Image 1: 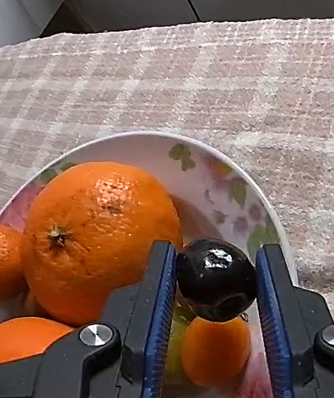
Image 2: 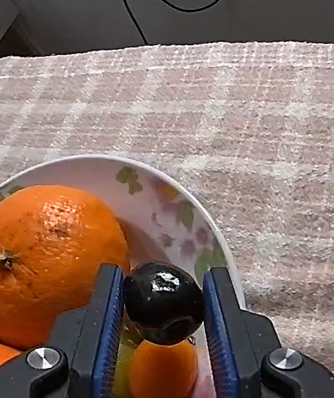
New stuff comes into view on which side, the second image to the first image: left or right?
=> left
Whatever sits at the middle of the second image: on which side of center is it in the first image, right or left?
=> right
